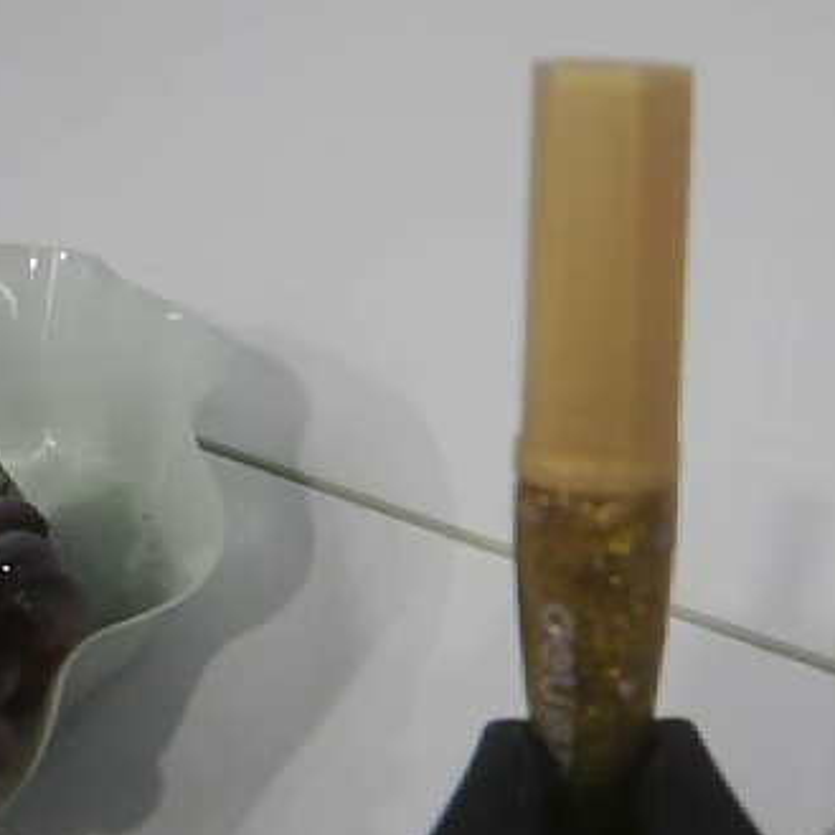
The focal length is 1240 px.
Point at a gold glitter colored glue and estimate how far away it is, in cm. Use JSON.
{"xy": [597, 455], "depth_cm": 9.8}
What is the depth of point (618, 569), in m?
0.10
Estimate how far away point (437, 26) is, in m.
0.57
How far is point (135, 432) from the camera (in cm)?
37.8
